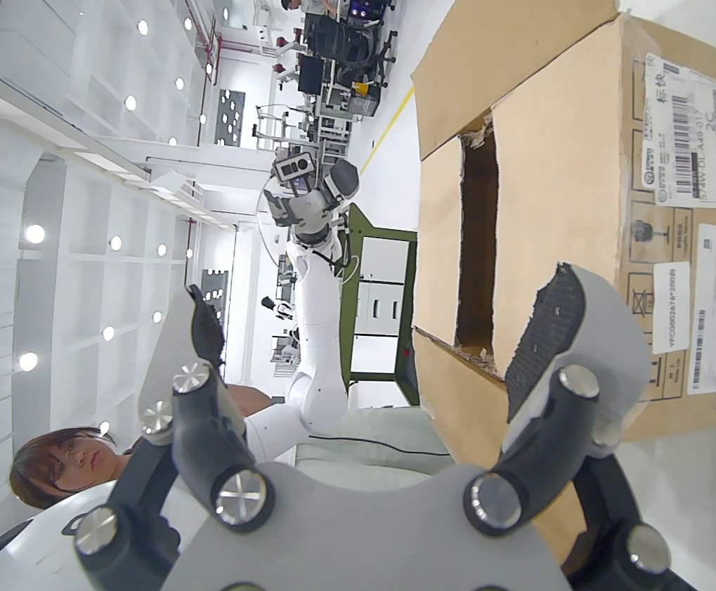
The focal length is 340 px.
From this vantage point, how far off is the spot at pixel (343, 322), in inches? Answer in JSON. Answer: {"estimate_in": 42}
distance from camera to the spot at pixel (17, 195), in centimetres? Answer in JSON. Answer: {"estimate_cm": 413}
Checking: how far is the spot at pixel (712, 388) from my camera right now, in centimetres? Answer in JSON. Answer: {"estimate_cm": 18}
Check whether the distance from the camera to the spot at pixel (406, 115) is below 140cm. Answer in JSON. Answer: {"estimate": false}
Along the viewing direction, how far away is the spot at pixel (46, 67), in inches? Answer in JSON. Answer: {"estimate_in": 145}
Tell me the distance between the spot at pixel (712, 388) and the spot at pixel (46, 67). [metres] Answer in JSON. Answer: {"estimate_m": 5.95}
